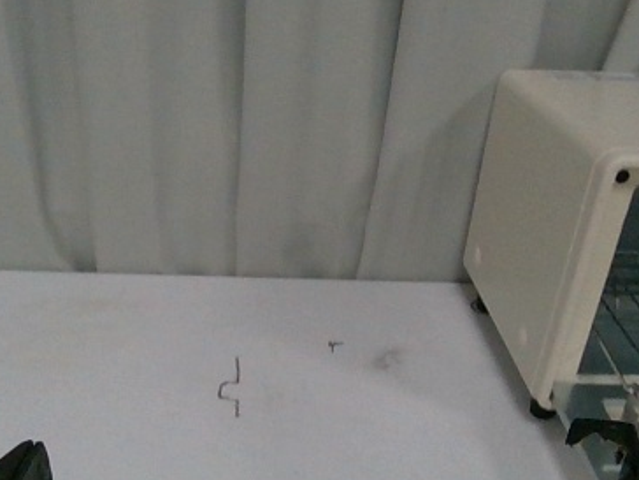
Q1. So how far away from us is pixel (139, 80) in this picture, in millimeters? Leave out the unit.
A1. 553

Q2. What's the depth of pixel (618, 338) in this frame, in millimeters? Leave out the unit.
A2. 551

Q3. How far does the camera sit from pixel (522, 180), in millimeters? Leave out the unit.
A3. 521

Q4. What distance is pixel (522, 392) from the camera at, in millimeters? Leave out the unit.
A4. 531

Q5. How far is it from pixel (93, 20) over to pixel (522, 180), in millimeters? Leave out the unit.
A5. 338

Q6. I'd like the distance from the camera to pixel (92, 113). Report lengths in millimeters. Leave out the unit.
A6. 561

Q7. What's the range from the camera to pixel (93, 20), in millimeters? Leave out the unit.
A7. 529

